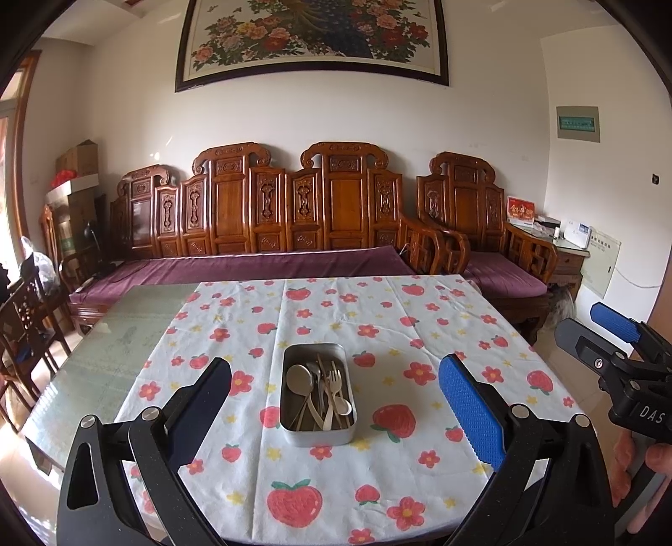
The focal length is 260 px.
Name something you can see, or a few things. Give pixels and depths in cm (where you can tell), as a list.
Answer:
- armchair (482, 219): 153.2 cm
- table (125, 336): 57.8 cm
- painting (315, 38)
- long bench (251, 219): 146.1 cm
- metal tray (318, 432): 34.2 cm
- strawberry-print tablecloth (420, 336): 63.1 cm

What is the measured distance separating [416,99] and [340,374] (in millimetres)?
1655

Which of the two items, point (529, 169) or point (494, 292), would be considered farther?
point (529, 169)

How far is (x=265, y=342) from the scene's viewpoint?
0.61m

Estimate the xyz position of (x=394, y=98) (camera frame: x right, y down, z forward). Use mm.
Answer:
(367, -1172, 1282)

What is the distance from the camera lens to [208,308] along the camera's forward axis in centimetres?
73.5

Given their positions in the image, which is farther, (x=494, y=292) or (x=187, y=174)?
(x=187, y=174)

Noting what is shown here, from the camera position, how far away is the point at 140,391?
0.42 m

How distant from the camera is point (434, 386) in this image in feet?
1.57

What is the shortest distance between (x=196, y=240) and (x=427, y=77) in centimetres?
184.4

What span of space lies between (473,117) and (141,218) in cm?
242.3

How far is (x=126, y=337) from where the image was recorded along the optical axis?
57.2 centimetres

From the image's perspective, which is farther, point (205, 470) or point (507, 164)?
point (507, 164)

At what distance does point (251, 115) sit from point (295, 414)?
1.61m

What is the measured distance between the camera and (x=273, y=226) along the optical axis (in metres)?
1.48

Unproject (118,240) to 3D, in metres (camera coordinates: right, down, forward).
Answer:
(-1.625, -0.335, 1.400)

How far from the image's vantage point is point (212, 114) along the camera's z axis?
4.073ft

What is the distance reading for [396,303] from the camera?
77.6 centimetres
